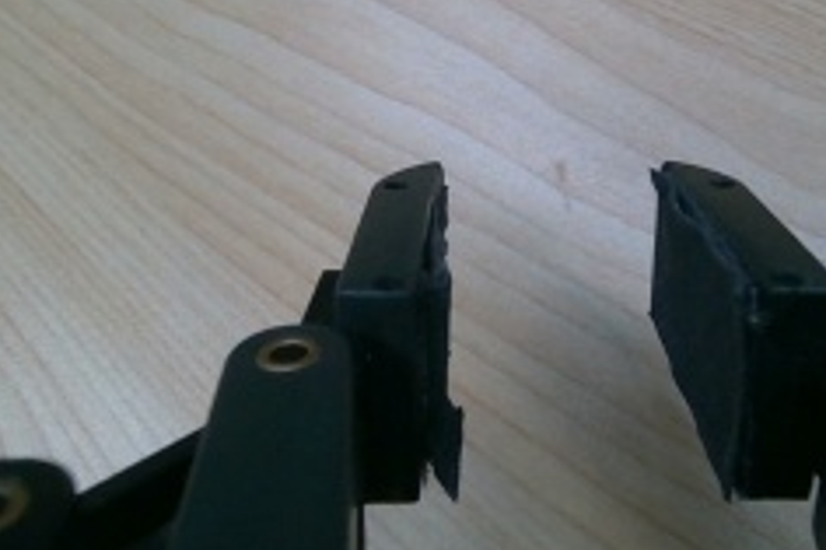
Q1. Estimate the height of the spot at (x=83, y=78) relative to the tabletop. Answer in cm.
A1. ~0.0 centimeters.

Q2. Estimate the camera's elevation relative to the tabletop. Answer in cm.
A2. ~12.3 centimeters.

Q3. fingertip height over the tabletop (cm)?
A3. ~2.1 centimeters.

